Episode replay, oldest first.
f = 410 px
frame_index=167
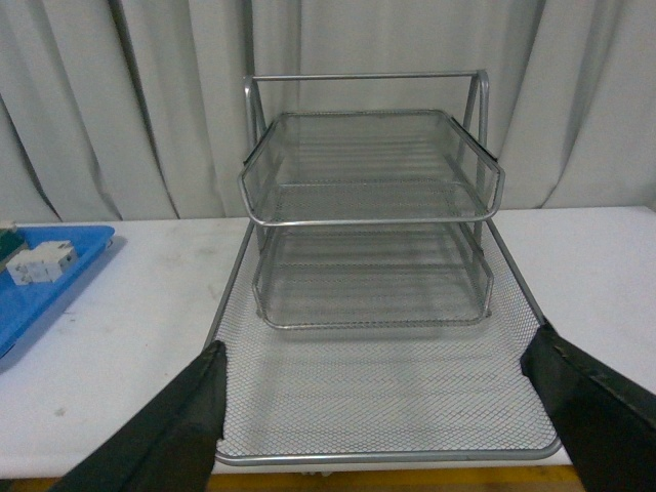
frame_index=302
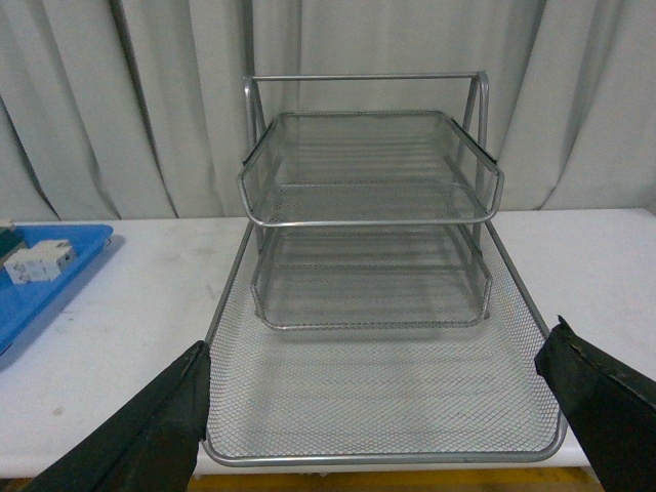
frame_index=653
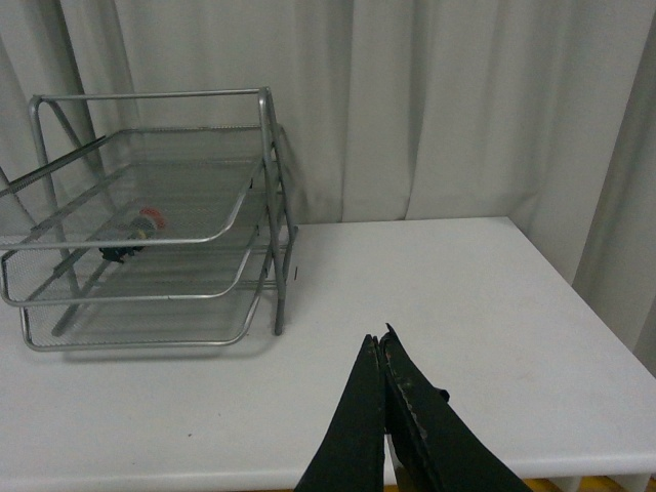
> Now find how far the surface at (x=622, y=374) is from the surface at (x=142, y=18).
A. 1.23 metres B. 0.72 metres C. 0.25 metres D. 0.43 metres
B
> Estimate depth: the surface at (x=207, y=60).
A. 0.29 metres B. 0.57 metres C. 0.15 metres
B
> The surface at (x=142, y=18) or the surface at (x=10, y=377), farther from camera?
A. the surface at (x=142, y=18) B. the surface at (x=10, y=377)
A
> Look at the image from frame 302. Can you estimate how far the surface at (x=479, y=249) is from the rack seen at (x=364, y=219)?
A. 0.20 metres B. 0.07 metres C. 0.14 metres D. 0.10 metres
C
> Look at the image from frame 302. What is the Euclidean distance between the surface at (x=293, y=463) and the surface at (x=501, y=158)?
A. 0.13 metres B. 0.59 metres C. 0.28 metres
B
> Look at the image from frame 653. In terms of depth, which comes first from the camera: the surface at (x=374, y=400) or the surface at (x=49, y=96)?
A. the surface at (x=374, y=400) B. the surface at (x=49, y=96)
A
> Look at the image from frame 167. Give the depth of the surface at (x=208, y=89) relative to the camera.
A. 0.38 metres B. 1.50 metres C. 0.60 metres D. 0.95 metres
C
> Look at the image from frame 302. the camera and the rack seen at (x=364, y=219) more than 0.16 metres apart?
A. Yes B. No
A
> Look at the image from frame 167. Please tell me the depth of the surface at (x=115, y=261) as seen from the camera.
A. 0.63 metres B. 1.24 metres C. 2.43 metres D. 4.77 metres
A
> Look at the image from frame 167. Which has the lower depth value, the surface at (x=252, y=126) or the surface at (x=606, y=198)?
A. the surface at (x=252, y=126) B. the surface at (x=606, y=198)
A
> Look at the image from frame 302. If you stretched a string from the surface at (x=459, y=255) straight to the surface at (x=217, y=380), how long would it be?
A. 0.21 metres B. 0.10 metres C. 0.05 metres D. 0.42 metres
D
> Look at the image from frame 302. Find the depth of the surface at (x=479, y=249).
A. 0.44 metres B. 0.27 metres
A
